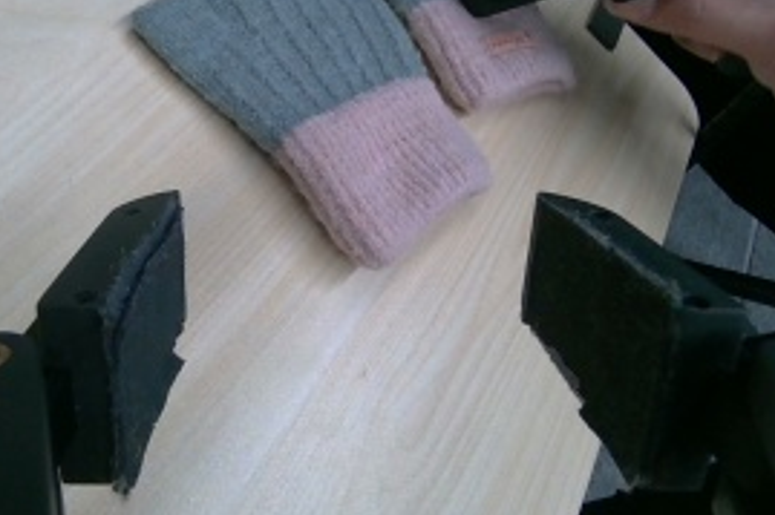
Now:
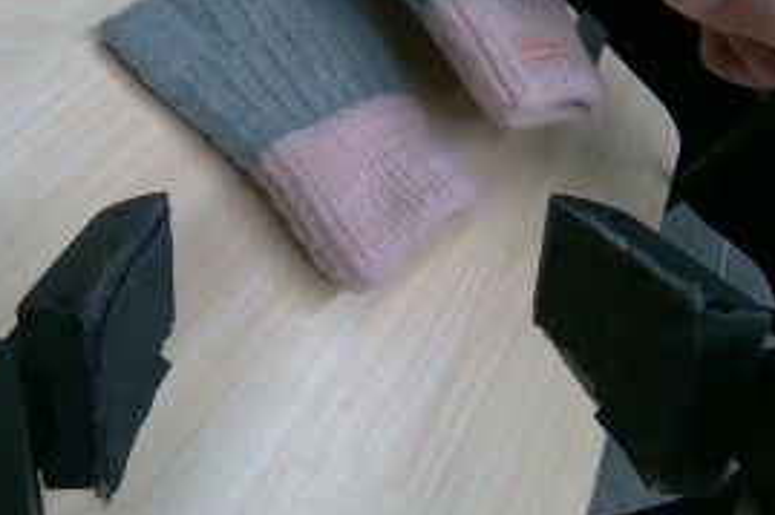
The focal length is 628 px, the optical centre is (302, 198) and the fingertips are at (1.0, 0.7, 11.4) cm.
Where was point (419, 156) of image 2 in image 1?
[434, 139]
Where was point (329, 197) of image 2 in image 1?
[347, 179]
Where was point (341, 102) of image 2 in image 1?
[359, 87]
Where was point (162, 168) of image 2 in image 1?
[190, 151]
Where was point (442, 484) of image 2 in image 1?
[451, 448]
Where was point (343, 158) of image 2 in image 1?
[360, 141]
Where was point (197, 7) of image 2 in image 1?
out of view
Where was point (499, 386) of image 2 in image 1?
[508, 359]
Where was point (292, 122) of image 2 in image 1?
[312, 107]
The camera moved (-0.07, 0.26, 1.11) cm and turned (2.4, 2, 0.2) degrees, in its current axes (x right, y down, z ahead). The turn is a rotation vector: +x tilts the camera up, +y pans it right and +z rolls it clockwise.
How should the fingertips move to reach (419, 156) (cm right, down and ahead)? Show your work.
Same point in image 1: (434, 139)
Lens distortion: small
Without the rotation = (434, 139) rotated by (-2.4, -2, -0.2) degrees = (411, 165)
Shift in y = 165 − 156 = 9 px, too small to triangulate
Depth ≈ 21.7 cm
Right of the camera = (x − centre x) × depth ÷ focal length = (419 − 302) × 21.7 ÷ 628 = 4.0 cm
Down from the camera = (y − centre y) × depth ÷ focal length = (156 − 198) × 21.7 ÷ 628 = -1.5 cm
From the fingertips = (right, down, depth) − fingertips = (4.0, -1.5, 21.7) − (1.0, 0.7, 11.4) = (3.0, -2.2, 10.3) cm
Would the fingertips close on that exact spot? no
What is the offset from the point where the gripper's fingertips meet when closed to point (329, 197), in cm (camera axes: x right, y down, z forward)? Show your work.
Same point in image 1: (347, 179)
Lens distortion: small
Without the rotation = (347, 179) rotated by (-2.4, -2, -0.2) degrees = (325, 205)
Shift in y = 205 − 197 = 8 px, too small to triangulate
Depth ≈ 18.9 cm
Right of the camera = (x − centre x) × depth ÷ focal length = (329 − 302) × 18.9 ÷ 628 = 0.8 cm
Down from the camera = (y − centre y) × depth ÷ focal length = (197 − 198) × 18.9 ÷ 628 = 0.0 cm
From the fingertips = (right, down, depth) − fingertips = (0.8, 0.0, 18.9) − (1.0, 0.7, 11.4) = (-0.2, -0.7, 7.5) cm
Would the fingertips close on that exact spot? no
